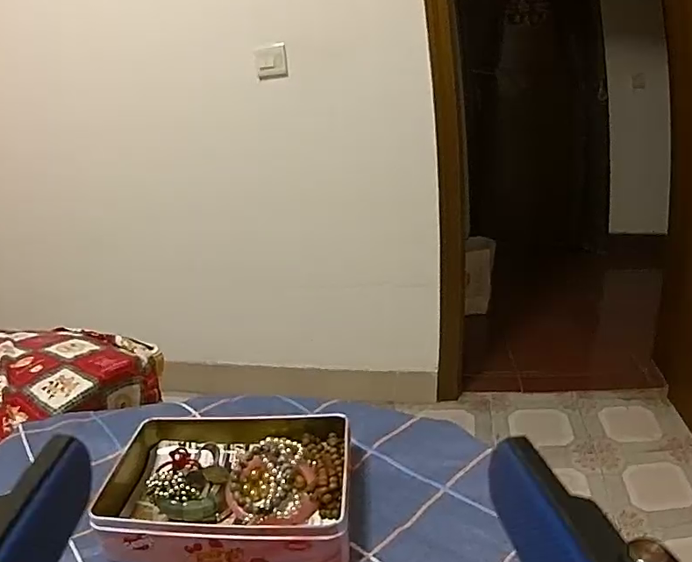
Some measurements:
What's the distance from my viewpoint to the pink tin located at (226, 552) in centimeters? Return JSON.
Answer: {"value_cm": 34}
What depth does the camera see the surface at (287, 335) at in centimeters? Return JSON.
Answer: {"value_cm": 168}
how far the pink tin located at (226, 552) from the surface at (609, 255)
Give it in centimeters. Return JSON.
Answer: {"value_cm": 315}
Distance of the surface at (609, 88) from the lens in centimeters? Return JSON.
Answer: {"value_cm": 271}
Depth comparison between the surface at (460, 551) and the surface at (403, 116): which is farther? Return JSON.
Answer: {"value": "surface at (403, 116)"}
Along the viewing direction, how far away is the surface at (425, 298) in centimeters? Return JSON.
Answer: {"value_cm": 158}
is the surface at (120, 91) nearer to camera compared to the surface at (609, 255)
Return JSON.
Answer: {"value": true}
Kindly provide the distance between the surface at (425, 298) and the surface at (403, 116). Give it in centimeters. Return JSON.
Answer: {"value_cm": 53}
